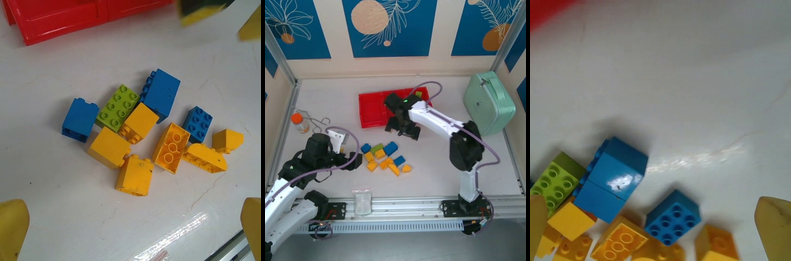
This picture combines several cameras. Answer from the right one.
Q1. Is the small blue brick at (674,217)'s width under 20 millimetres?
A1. No

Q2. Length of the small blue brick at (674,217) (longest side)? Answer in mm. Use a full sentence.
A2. Tip to tip, the small blue brick at (674,217) measures about 52 millimetres.

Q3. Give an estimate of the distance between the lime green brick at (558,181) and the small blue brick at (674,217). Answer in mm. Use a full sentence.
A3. The segment joining the lime green brick at (558,181) and the small blue brick at (674,217) has a length of 112 millimetres.

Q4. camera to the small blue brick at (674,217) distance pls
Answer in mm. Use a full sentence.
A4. From the lens, the small blue brick at (674,217) is about 194 millimetres away.

